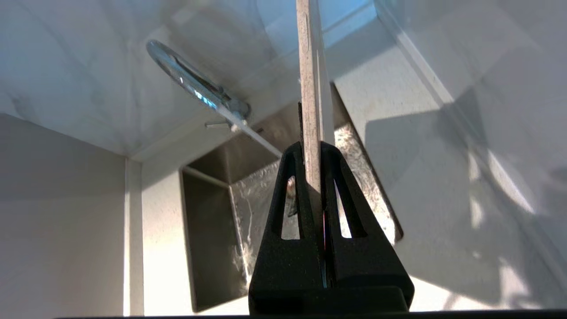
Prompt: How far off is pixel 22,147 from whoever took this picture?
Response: 73.5cm

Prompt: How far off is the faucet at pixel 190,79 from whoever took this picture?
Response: 56.1cm

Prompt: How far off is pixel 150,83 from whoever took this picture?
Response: 72.1cm

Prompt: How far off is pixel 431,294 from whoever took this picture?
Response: 44.8cm

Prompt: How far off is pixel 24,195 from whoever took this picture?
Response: 68.8cm

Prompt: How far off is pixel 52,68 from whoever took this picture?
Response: 62.7cm

